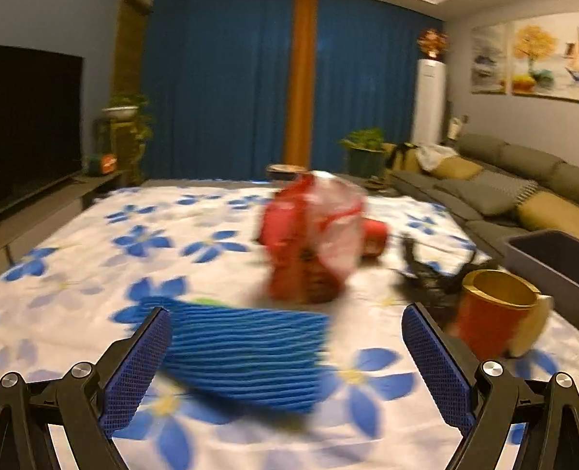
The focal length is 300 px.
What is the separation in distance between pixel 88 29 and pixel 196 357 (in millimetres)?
2599

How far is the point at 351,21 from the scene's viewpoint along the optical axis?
2.742 metres

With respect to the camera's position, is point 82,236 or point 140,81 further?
point 140,81

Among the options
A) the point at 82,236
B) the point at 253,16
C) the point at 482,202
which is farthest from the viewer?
the point at 253,16

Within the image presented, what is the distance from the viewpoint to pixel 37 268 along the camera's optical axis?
0.985 feet

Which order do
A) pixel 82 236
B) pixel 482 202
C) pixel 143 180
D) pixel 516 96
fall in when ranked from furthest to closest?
1. pixel 143 180
2. pixel 516 96
3. pixel 482 202
4. pixel 82 236

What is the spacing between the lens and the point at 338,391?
0.675 feet

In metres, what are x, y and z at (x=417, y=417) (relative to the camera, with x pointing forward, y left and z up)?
(0.178, -0.097, -0.140)

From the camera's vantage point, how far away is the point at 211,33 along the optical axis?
2690mm

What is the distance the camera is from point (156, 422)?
160 mm

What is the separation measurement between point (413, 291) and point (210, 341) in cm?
25.9

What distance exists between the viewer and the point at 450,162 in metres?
2.361

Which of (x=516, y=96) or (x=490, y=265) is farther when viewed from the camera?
(x=516, y=96)

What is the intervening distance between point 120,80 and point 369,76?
9.061 ft

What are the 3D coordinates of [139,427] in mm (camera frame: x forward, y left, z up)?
(153, 104, -135)

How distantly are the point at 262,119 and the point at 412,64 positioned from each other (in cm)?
201.4

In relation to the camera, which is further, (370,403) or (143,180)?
(143,180)

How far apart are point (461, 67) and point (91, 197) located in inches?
151.78

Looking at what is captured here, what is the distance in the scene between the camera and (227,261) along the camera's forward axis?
0.384 m

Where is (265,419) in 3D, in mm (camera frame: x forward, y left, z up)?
(179, 17, -130)

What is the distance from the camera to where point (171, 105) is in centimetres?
296.1

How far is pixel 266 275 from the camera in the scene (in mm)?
359

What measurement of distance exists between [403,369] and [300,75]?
10.976 feet
